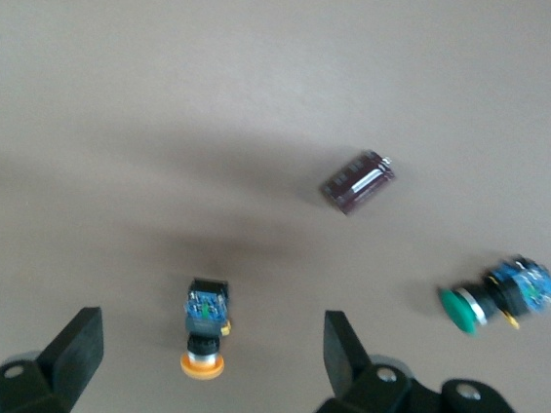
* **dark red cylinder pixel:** <358, 180>
